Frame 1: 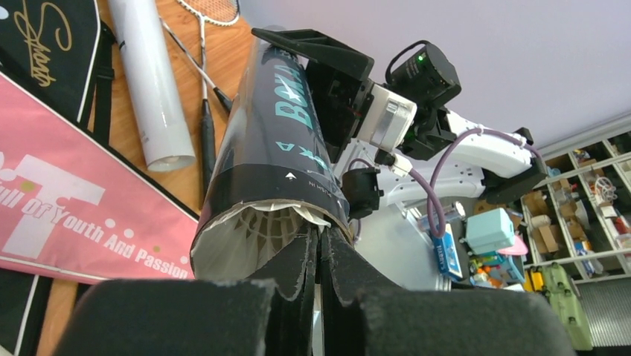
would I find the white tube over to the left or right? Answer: Left
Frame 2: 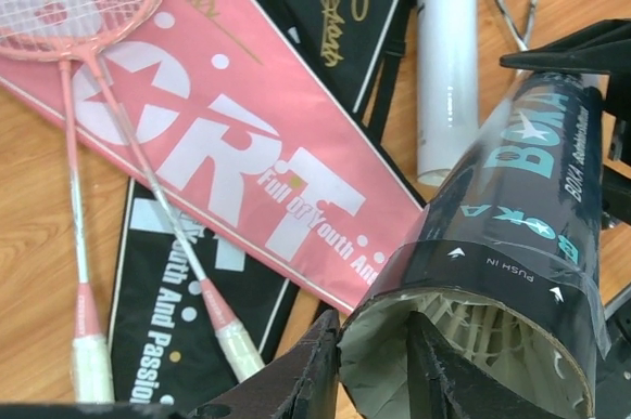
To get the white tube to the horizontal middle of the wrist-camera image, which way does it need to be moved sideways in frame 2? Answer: Left
